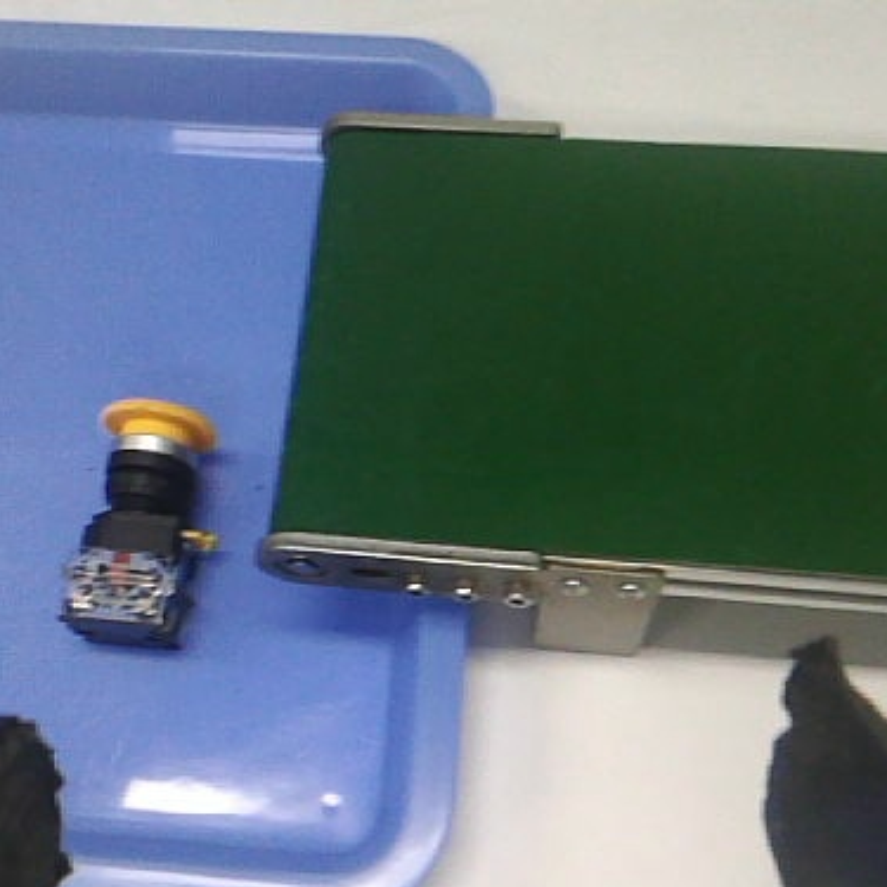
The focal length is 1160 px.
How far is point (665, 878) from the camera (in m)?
0.348
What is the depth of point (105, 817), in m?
0.359
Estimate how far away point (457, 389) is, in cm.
33.8
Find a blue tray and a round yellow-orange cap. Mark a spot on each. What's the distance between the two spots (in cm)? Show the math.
Blue tray: pixel (39, 223), depth ≈ 44.8 cm
Round yellow-orange cap: pixel (133, 415), depth ≈ 37.5 cm
Offset across the image ≈ 9.6 cm
Depth offset = 44.8 - 37.5 = 7.3 cm
Distance = √(offset across the image² + depth offset²) = √(9.6² + 7.3²) = 12.1 cm
